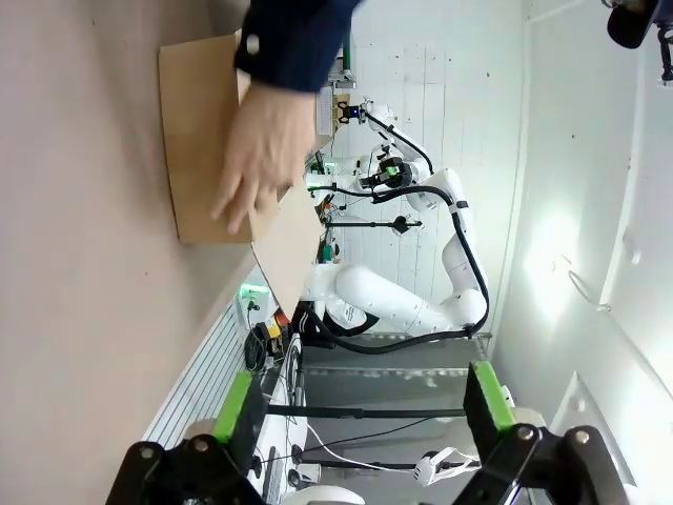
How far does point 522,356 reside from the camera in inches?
138.36

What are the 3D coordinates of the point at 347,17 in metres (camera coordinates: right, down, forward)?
(0.011, -0.229, 0.314)

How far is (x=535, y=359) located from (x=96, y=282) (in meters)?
3.73

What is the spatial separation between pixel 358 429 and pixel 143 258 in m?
3.81

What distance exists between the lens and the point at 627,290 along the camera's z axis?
6.342ft

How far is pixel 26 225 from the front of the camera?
0.21m

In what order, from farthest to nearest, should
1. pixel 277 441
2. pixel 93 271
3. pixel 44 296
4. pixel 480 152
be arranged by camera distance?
pixel 480 152
pixel 277 441
pixel 93 271
pixel 44 296

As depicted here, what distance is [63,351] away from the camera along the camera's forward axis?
0.828ft

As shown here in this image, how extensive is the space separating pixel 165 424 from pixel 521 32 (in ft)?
13.26

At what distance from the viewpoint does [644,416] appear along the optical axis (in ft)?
5.24

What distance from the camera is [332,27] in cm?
31.2

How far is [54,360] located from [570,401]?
326.5cm

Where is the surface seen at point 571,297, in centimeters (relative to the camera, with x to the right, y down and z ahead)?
(188.8, 31.2, 265.7)

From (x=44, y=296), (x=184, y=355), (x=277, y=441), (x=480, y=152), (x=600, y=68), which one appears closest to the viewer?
(x=44, y=296)

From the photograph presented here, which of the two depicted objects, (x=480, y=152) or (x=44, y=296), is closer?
(x=44, y=296)

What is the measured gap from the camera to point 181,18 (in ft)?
1.31

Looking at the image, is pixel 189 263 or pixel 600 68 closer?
pixel 189 263

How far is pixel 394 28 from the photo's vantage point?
307.0 centimetres

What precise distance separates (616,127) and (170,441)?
283.9 centimetres

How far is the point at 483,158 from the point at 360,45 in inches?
63.71

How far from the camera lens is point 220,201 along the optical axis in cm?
40.7

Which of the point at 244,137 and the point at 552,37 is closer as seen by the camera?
the point at 244,137

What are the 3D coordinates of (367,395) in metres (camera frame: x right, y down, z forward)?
(0.335, 1.472, 3.928)
